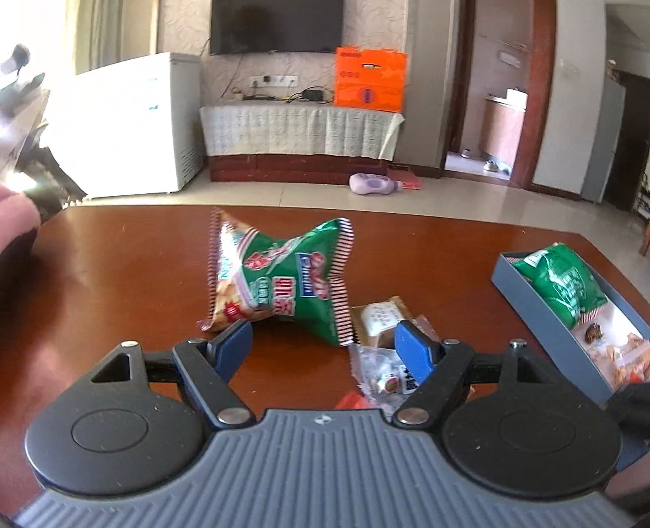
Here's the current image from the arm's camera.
> depth of the blue box
Use meters. Roughly is fine.
0.3 m
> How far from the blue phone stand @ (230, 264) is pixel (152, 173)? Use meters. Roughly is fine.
I can't see the blue phone stand here.
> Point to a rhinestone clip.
No rhinestone clip in view, so I can't say.
> Kindly provide the distance between pixel (170, 277) and pixel (341, 159). Use meters. Roughly is fine.
1.7 m
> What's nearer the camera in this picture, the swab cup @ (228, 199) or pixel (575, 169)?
The camera can't see the swab cup from here.
